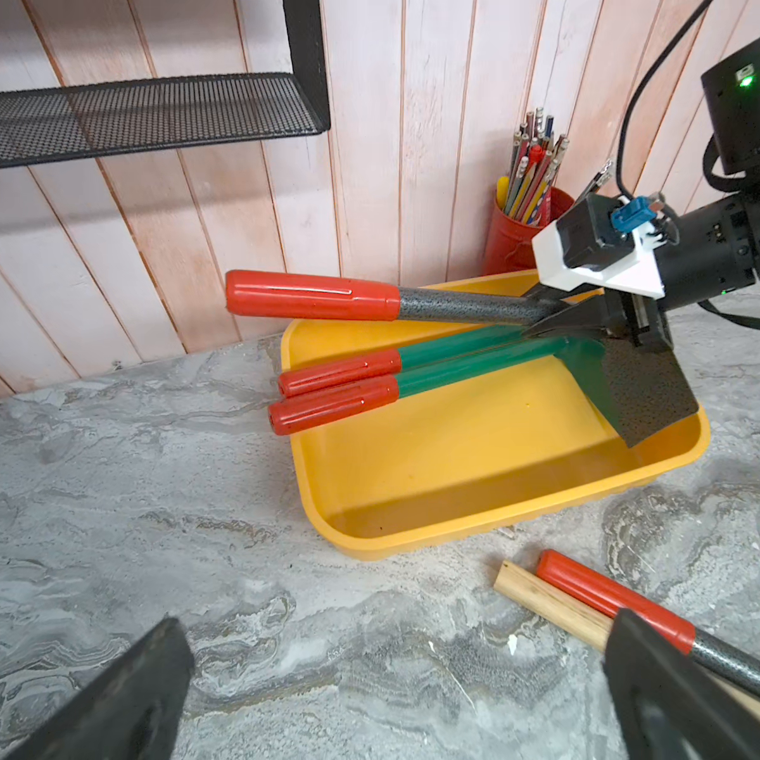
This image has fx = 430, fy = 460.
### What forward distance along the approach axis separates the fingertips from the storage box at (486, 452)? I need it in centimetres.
28.2 cm.

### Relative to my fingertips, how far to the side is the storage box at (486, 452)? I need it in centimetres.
Right: 8.7 cm.

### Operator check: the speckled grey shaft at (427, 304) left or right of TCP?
Right.

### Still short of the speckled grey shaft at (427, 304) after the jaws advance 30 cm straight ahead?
No.

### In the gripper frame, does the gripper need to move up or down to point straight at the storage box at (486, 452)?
Down.

